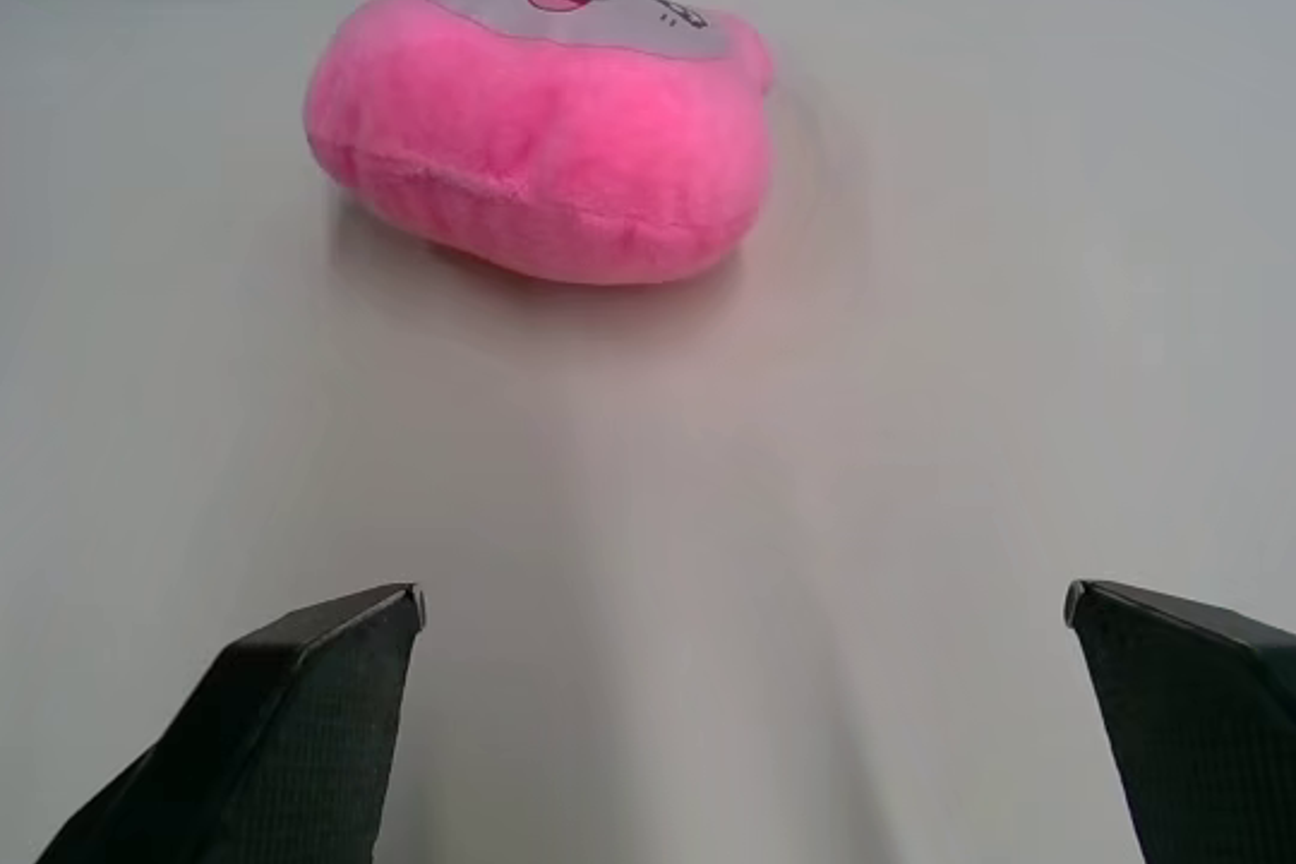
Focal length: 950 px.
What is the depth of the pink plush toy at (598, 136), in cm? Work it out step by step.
Physical size ≈ 9.1 cm
Edges: (314, 74), (767, 173)
Size in pixels = √((767 − 314)² + (173 − 74)²) = 464 px
Distance from the camera = focal length × physical size ÷ size in pixels = 950 × 9.1 ÷ 464 = 18.6 cm
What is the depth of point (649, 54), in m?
0.175
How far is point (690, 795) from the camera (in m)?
0.162
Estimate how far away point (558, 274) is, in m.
0.197
